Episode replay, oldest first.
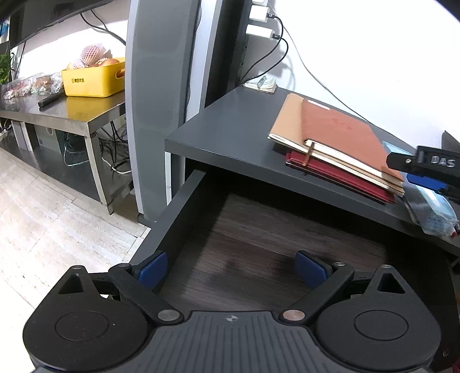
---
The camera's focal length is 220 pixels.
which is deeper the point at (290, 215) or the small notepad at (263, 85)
My answer is the small notepad at (263, 85).
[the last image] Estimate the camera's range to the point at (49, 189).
Close to 88.9 centimeters.
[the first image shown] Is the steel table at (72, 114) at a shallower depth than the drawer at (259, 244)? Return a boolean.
False
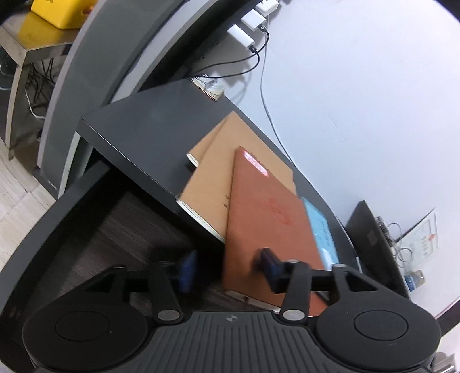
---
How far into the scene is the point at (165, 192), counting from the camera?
20.0 centimeters from the camera.
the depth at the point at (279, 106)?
I'd estimate 57.4 centimeters.
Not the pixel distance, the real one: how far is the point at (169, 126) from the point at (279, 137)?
approx 44.7 centimeters
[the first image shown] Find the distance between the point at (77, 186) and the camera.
Estimated at 67.8 centimeters.
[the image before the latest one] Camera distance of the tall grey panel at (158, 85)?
Looks like 45.4 centimeters.
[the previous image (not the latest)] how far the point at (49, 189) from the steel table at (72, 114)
Just about 72.4 centimeters.
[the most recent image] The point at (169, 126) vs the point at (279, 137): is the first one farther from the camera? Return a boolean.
False
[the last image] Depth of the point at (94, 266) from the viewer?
About 22.2 centimeters from the camera.
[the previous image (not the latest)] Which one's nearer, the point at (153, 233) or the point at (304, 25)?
The point at (153, 233) is closest.
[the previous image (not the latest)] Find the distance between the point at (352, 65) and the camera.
The camera is 46.0 centimeters from the point at (352, 65).
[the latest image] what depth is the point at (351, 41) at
Approximately 41.3 centimeters.
